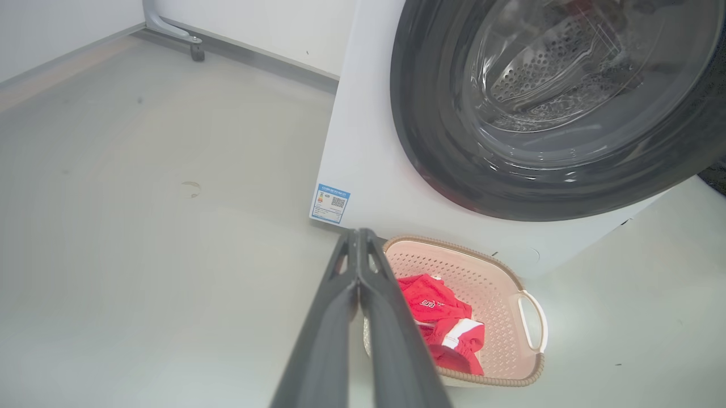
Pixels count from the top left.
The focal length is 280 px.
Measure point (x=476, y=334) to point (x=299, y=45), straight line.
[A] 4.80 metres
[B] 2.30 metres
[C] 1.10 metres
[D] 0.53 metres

C

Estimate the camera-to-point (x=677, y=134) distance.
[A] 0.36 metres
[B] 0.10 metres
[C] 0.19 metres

A

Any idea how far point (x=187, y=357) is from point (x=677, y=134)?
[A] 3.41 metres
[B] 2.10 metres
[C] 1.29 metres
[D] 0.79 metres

D

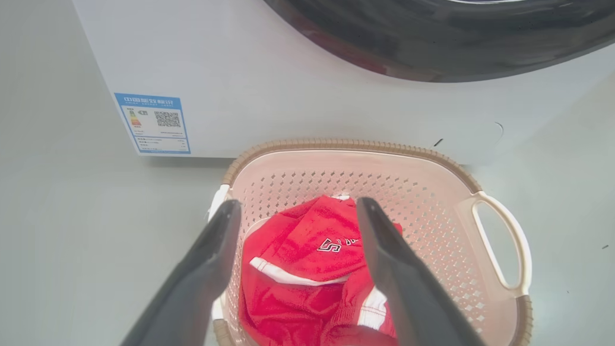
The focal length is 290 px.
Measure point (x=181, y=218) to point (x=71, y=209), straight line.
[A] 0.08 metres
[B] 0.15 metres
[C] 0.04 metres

B

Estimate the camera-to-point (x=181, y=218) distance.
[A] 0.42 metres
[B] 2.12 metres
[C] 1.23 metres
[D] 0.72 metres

A

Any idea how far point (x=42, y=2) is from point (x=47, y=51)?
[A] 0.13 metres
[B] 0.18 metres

B

